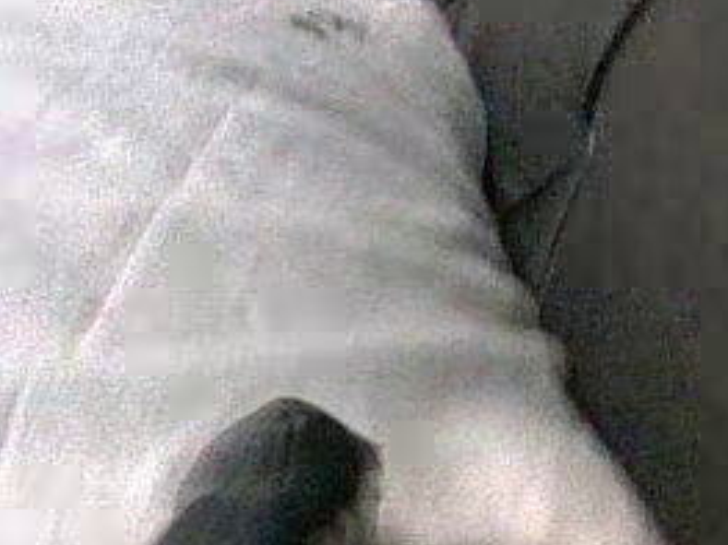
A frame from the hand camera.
Question: Do you think the spot at (444, 485) or the spot at (618, 200) is closer to the camera? Answer in a sentence.
Answer: When the spot at (444, 485) and the spot at (618, 200) are compared by distance to the camera, the closer is the spot at (444, 485).

Question: Do you think the spot at (502, 496) or the spot at (715, 385) is closer to the camera? Answer in a sentence.
Answer: When the spot at (502, 496) and the spot at (715, 385) are compared by distance to the camera, the closer is the spot at (502, 496).

Question: Do you think the spot at (698, 352) or the spot at (635, 275) is closer to the camera? Answer in a sentence.
Answer: When the spot at (698, 352) and the spot at (635, 275) are compared by distance to the camera, the closer is the spot at (698, 352).

Question: What's the distance from my viewpoint to the spot at (676, 219)? Answer in a sentence.
Answer: Along the camera's viewing axis, the spot at (676, 219) is 28.6 centimeters out.

